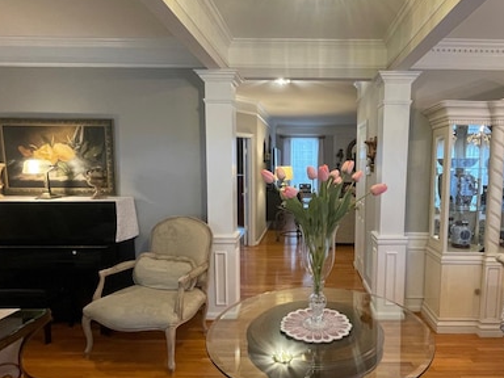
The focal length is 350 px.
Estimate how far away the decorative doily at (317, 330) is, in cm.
164.8
